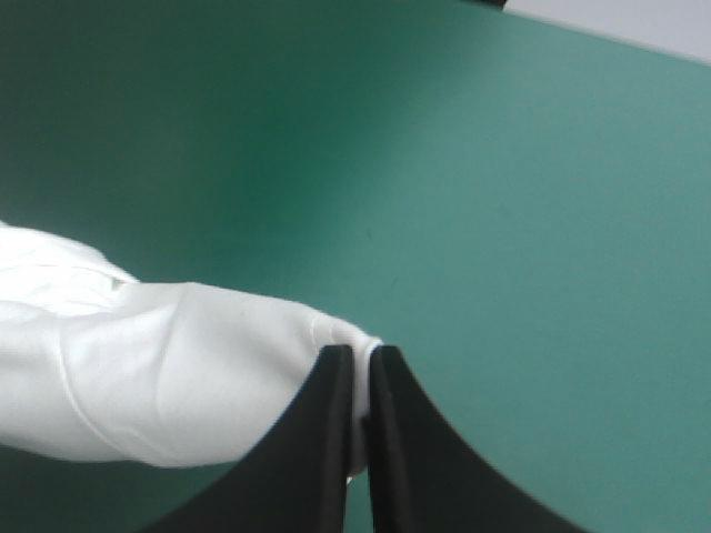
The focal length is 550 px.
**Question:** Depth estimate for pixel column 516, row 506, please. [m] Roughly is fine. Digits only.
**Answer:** 0.06

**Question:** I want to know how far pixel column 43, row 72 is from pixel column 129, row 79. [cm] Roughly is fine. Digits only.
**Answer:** 9

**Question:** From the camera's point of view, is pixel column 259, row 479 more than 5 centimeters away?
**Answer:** yep

